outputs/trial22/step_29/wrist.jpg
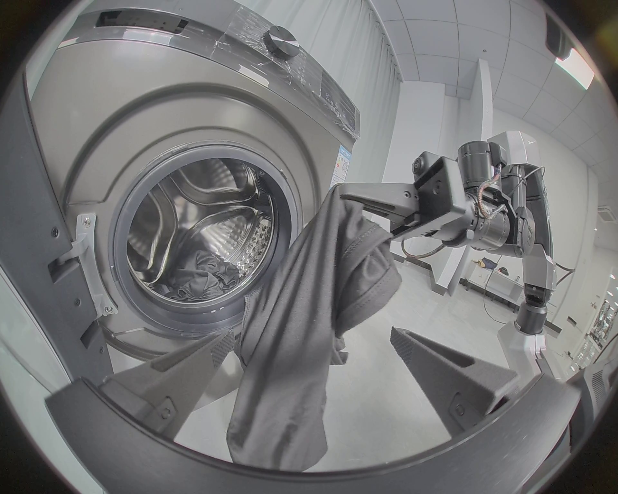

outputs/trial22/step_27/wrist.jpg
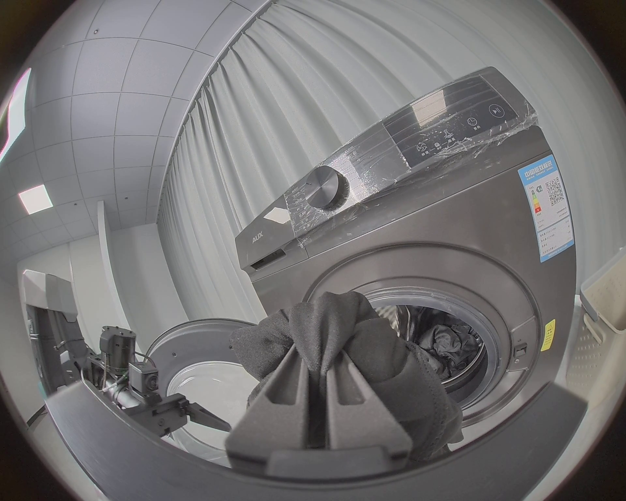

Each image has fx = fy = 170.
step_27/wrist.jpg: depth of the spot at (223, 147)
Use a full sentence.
Along the camera's viewing axis, the spot at (223, 147) is 45.4 inches out.
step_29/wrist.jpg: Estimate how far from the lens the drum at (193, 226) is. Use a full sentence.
The photo places the drum at (193, 226) at a depth of 17.0 inches.
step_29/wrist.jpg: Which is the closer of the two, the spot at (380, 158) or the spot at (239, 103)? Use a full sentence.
Of the spot at (380, 158) and the spot at (239, 103), the shallower in depth is the spot at (239, 103).
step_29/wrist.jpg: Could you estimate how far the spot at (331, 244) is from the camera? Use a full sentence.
The distance between the lens and the spot at (331, 244) is 5.4 inches.
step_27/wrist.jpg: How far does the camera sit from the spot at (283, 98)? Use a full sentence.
The estimated depth of the spot at (283, 98) from the camera is 30.7 inches.
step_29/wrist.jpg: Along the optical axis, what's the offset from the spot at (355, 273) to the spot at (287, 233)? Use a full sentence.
The spot at (287, 233) is farther from the camera than the spot at (355, 273) by 9.1 inches.
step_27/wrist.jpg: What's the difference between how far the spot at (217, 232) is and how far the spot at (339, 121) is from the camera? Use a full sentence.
The depth of the spot at (217, 232) exceeds that of the spot at (339, 121) by 27.7 inches.
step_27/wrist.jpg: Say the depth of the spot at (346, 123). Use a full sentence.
Measured from the camera, the spot at (346, 123) is 26.5 inches away.
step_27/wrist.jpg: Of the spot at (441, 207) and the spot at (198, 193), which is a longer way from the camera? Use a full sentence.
Ranking the spot at (441, 207) and the spot at (198, 193) by depth, the farther comes out as the spot at (198, 193).
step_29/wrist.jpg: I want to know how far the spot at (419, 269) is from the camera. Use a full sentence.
Seen from the camera, the spot at (419, 269) lies at a depth of 85.8 inches.
